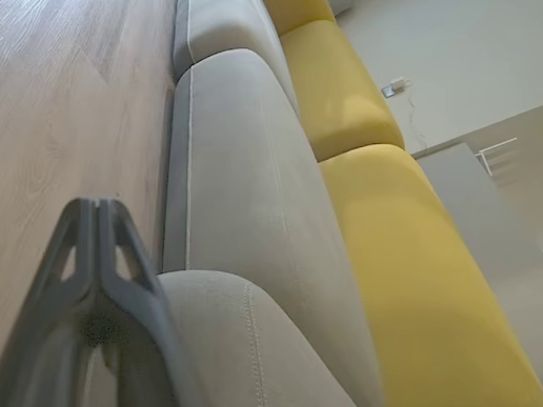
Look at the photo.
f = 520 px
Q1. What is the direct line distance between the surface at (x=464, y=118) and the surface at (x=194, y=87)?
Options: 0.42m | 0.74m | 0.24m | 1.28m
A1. 1.28m

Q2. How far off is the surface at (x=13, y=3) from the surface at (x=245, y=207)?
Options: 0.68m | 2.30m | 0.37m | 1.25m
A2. 0.68m

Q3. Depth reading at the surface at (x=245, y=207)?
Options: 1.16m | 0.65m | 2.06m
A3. 1.16m

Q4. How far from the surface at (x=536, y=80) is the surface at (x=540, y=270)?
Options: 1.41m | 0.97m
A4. 0.97m

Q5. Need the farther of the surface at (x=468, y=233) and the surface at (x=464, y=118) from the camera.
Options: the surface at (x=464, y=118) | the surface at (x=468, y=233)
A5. the surface at (x=464, y=118)

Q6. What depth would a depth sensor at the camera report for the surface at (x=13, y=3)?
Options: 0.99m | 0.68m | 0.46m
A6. 0.99m

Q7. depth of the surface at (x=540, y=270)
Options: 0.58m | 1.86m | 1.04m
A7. 1.86m

